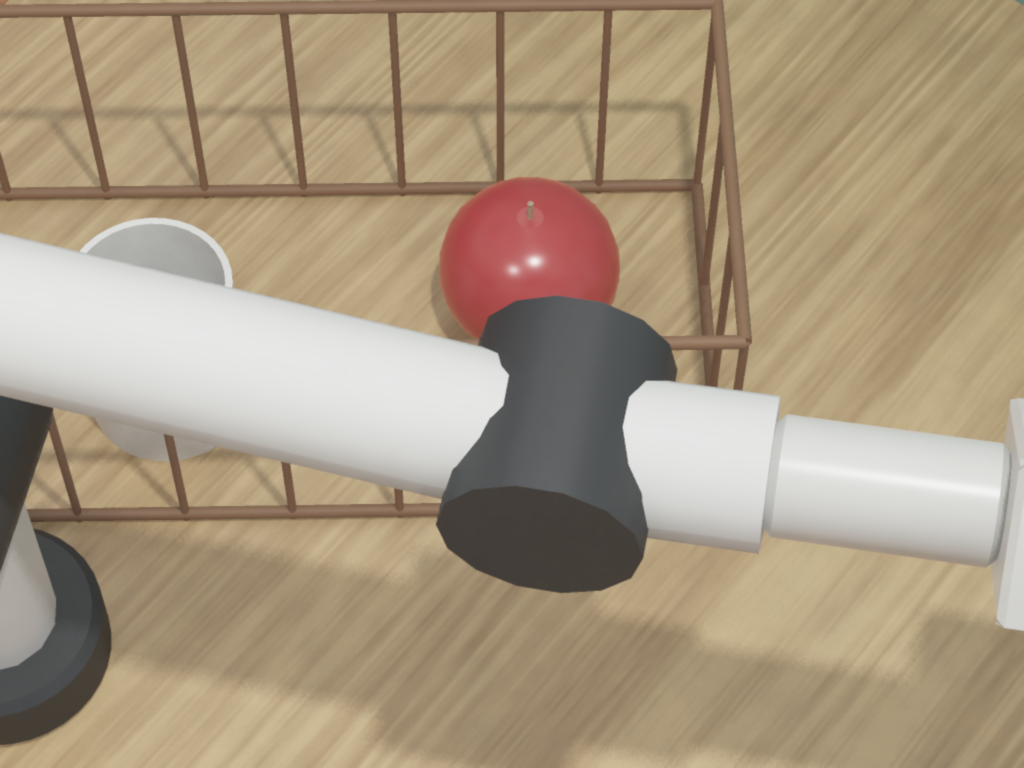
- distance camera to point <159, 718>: 40.4 in
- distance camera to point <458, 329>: 44.5 in
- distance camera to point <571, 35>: 48.3 in
